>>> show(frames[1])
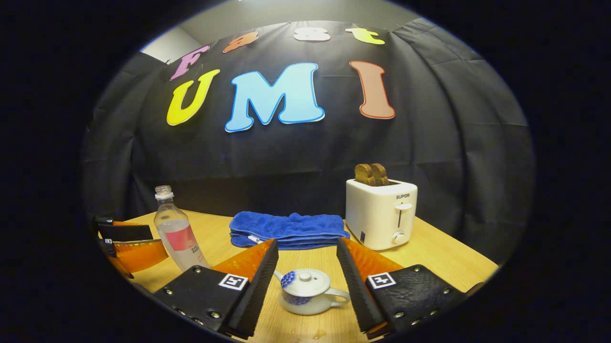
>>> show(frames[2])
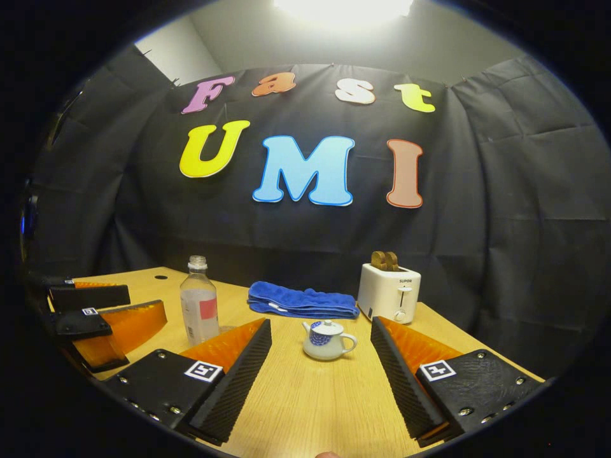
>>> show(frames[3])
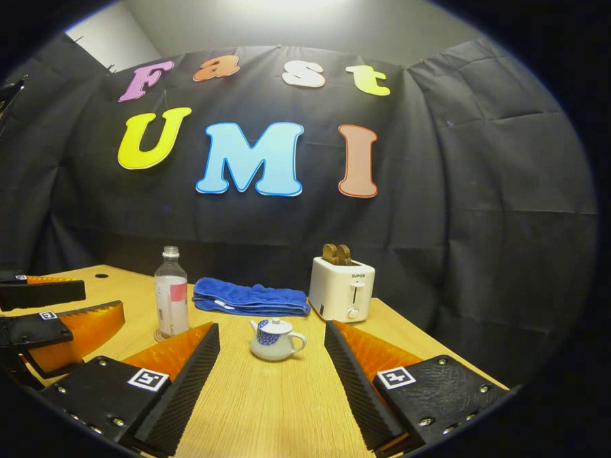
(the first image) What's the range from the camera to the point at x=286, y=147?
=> about 0.483 m
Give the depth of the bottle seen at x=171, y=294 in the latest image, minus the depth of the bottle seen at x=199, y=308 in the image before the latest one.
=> 0.042 m
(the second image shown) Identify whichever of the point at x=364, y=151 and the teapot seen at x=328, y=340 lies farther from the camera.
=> the point at x=364, y=151
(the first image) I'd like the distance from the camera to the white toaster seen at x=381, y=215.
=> about 0.263 m
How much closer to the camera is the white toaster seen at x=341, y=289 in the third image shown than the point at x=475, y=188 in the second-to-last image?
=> 0.091 m
